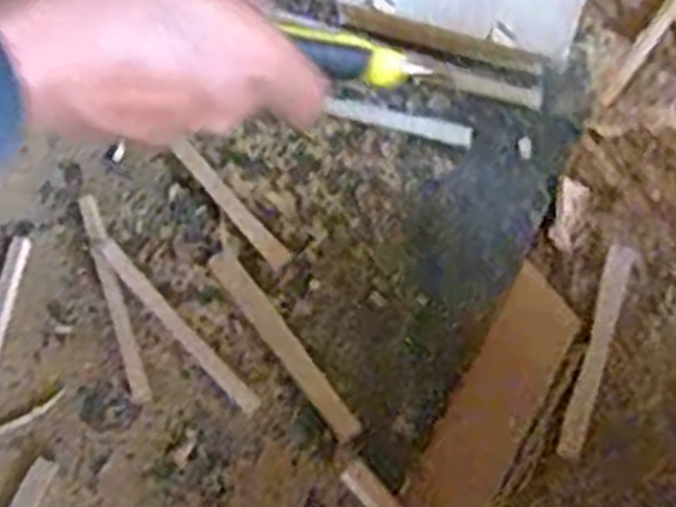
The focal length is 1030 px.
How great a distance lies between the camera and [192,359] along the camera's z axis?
0.409m

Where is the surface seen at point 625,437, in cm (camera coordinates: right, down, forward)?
(11.2, 7.2, 41.9)

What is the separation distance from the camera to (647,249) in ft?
1.475

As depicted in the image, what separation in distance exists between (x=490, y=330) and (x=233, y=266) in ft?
0.357

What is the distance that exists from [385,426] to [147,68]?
0.176 m

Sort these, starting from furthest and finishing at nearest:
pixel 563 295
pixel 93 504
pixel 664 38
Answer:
pixel 664 38 → pixel 563 295 → pixel 93 504

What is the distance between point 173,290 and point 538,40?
18.2 centimetres

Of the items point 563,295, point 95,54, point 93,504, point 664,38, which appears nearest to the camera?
point 95,54

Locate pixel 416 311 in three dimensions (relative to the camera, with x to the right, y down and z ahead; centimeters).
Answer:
(3.2, 2.4, 42.7)

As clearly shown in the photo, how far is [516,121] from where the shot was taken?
460 mm

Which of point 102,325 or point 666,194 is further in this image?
point 666,194

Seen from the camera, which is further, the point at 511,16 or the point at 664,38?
the point at 664,38

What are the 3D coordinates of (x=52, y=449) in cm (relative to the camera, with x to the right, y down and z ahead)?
(-11.1, 7.6, 39.4)

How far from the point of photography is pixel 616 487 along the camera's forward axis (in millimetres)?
412

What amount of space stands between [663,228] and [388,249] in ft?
0.396

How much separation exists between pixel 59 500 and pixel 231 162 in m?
0.156

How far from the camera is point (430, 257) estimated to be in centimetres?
43.5

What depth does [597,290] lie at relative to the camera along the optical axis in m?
0.441

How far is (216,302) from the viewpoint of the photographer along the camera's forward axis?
41.9 centimetres

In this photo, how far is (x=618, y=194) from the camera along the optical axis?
46.5cm

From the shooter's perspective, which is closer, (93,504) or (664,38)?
(93,504)

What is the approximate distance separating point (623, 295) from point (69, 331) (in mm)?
230

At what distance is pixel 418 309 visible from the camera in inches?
16.84
